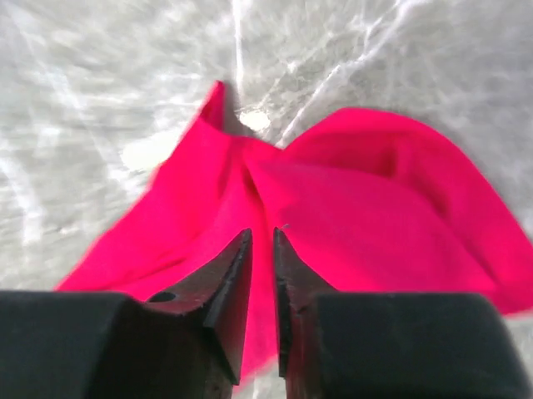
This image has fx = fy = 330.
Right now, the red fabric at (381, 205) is 5.3 inches from the gripper tips.
